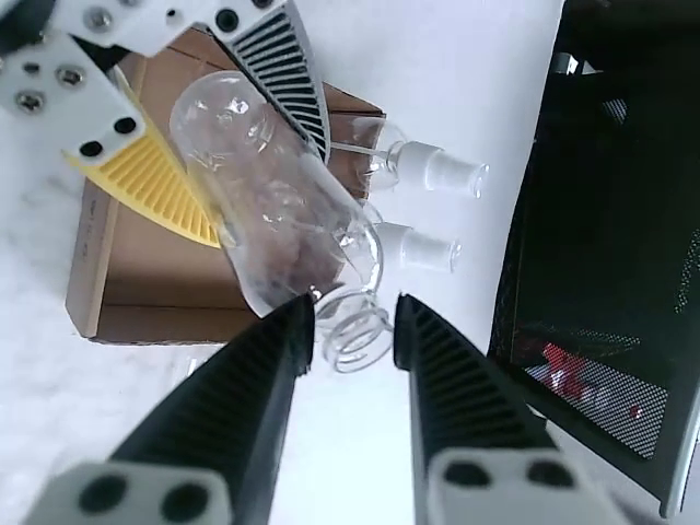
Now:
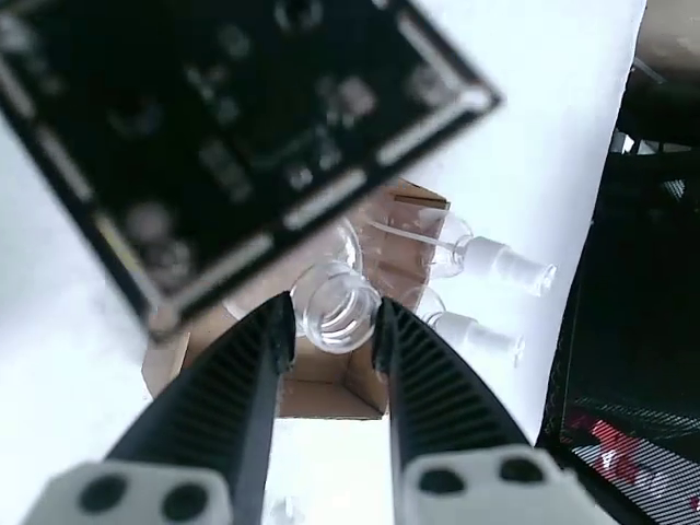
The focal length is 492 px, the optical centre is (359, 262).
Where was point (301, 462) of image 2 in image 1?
hidden
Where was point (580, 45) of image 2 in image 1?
out of view
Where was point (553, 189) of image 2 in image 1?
[420, 102]
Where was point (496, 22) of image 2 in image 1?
out of view
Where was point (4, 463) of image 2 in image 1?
out of view
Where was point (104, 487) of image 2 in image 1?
on the gripper
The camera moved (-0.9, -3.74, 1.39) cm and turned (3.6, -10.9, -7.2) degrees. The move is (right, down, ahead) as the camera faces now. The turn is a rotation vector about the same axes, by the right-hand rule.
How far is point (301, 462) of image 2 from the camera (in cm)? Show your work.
Same point in image 1: hidden, so can't triangulate
Depth ≈ 33.3 cm
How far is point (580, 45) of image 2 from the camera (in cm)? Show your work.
Same point in image 1: out of view, so can't triangulate
Depth ≈ 35.2 cm
